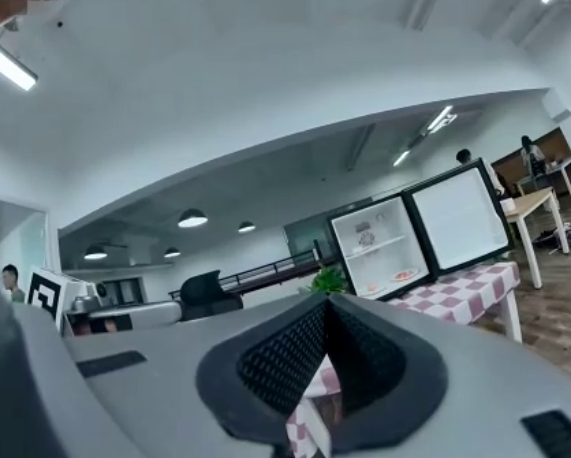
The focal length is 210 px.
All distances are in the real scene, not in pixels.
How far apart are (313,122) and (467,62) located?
2.50 m

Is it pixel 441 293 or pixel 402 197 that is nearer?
pixel 441 293

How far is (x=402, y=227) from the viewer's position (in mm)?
990

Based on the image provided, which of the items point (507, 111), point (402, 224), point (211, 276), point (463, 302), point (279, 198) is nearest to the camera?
point (463, 302)

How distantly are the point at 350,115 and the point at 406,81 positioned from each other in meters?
0.89

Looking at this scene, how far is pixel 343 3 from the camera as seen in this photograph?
1498mm

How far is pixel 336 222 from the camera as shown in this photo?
95.2 centimetres

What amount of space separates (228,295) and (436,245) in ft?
3.71

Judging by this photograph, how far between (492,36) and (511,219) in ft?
11.20

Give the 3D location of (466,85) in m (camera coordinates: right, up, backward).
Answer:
(2.176, 1.735, -1.547)

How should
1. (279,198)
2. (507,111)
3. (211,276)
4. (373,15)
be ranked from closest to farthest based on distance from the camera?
(211,276)
(373,15)
(507,111)
(279,198)

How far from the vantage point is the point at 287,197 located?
214.73 inches

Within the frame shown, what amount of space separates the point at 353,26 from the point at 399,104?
1.35 m

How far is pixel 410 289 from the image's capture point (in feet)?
3.01

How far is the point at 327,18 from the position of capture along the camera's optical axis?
1.71 meters

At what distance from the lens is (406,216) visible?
909 mm

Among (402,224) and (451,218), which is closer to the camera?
(451,218)

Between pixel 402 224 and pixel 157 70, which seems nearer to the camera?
pixel 402 224

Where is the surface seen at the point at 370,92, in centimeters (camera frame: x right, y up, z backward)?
(84.7, 141.7, -173.2)

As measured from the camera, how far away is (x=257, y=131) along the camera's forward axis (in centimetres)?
184.7

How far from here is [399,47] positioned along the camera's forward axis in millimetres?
1713

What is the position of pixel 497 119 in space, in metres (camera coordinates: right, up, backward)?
(4.369, 2.178, -2.518)

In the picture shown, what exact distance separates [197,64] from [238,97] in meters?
0.76
